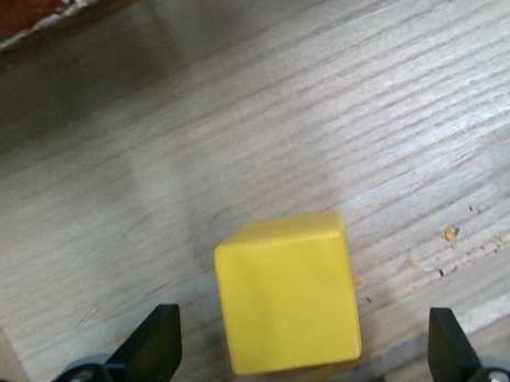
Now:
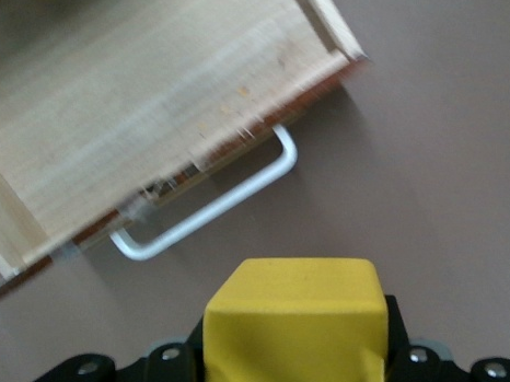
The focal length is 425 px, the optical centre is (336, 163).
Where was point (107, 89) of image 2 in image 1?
[218, 204]
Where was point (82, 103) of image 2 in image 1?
[169, 223]
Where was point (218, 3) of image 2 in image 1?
[434, 85]
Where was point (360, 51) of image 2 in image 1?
out of view
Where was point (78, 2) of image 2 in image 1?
[193, 53]
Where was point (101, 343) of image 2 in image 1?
out of view
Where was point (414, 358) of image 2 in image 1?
on the gripper
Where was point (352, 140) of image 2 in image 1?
out of view
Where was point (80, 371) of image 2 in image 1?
on the gripper
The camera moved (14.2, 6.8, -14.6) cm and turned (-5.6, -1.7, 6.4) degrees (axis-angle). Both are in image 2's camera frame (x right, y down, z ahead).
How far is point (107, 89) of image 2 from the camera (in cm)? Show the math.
Match in image 1: (218, 204)
Lens distortion: small
Without the rotation = (218, 204) rotated by (5.6, 1.7, -6.4) degrees = (235, 174)
Disparity in x = 235 - 107 = 128 px
Pixels from centre = 235 - 336 = -101 px
Depth = (focal length * move right - pixels from centre * move ahead) / disparity = (425 * 14.2 - (-101) * (-14.6)) / 128 = (6035 - 1474.6) / 128 = 4560.4 / 128 = 35.6 cm
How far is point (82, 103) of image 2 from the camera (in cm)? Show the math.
Match in image 1: (169, 223)
Lens distortion: small
Without the rotation = (169, 223) rotated by (5.6, 1.7, -6.4) degrees = (190, 198)
Disparity in x = 190 - 82 = 108 px
Pixels from centre = 190 - 336 = -146 px
Depth = (focal length * move right - pixels from centre * move ahead) / disparity = (425 * 14.2 - (-146) * (-14.6)) / 108 = (6035 - 2131.6) / 108 = 3903.4 / 108 = 36.1 cm
